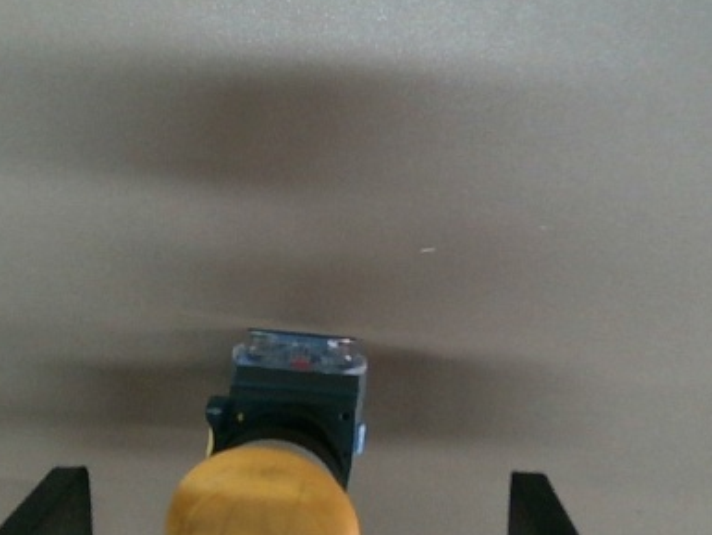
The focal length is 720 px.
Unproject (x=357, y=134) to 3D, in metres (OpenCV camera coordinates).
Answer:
(0.001, -0.037, 0.197)

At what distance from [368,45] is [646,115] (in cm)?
8.0

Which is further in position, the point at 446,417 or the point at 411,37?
the point at 446,417

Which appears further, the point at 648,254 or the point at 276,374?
the point at 648,254

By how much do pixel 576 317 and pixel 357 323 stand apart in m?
0.065

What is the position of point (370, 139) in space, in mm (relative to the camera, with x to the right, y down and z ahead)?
(4, -35, 197)

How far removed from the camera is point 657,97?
0.644 feet

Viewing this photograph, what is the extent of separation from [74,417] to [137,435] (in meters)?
0.020

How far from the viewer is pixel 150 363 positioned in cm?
21.4

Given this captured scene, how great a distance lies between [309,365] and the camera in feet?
0.627

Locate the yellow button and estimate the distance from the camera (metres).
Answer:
(267, 534), 0.139 metres

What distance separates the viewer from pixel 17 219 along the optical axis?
0.657 feet

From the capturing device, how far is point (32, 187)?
0.198 metres

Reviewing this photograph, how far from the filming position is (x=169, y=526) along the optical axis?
14.2 cm

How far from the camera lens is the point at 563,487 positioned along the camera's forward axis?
23.1cm

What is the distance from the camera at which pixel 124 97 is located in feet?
0.629

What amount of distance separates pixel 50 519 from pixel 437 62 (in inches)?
5.55

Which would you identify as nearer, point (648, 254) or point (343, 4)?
point (343, 4)
